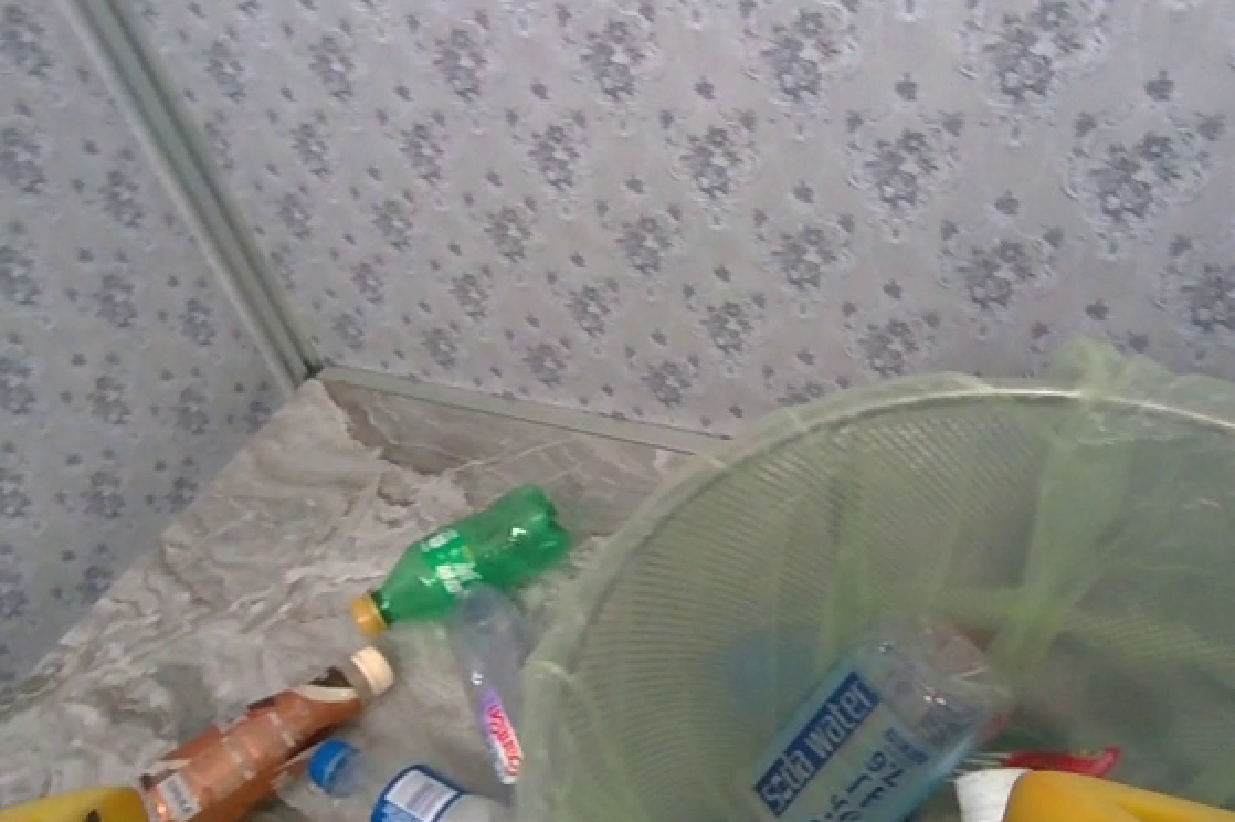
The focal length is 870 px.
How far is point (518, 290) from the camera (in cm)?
71.2
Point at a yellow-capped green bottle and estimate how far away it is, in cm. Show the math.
Position in the image: (513, 540)
Edges: (359, 622), (555, 515)
Size in the image = √((555 − 359)² + (622 − 515)²) = 223 px
True size ≈ 15.5 cm
Depth = focal length × true size / size in the image = 870 × 15.5 / 223 = 60.5 cm
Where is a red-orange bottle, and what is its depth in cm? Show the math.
Position in the image: (204, 783)
Edges: (248, 705), (292, 771)
Size in the image = √((292 − 248)² + (771 − 705)²) = 79 px
True size ≈ 5.0 cm
Depth = focal length × true size / size in the image = 870 × 5.0 / 79 = 55.1 cm
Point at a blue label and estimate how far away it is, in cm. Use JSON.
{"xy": [412, 805], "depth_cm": 47.5}
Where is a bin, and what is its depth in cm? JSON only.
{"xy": [1079, 511], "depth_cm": 29.7}
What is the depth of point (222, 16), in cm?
64.6
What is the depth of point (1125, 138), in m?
0.43
